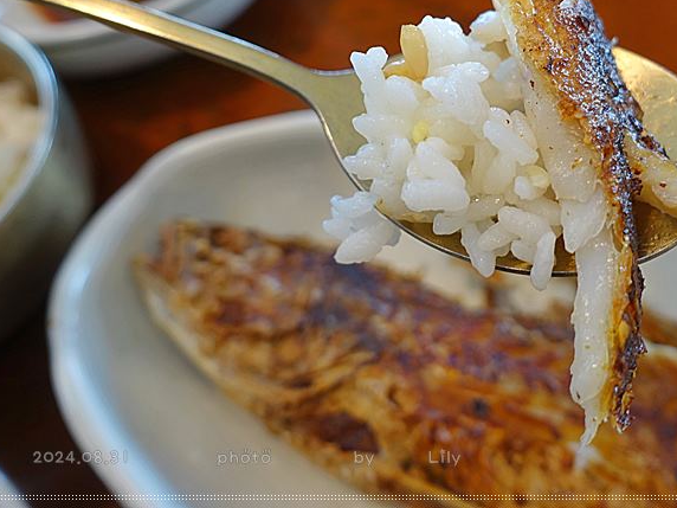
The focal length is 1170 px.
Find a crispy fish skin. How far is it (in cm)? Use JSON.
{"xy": [603, 130], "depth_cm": 18.1}
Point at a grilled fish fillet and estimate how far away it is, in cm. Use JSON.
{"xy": [600, 174], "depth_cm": 17.9}
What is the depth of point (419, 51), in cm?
19.5
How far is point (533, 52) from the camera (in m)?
0.184
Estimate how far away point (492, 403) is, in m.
0.230
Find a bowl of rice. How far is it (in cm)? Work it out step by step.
Location: (10, 181)
Edge pixels: (7, 335), (12, 32)
Size in the image = sqrt((12 - 7)^2 + (335 - 32)^2) = 303 px
Actual size ≈ 6.8 cm
Depth = focal length * actual size / size in the image = 1170 * 6.8 / 303 = 26.3 cm
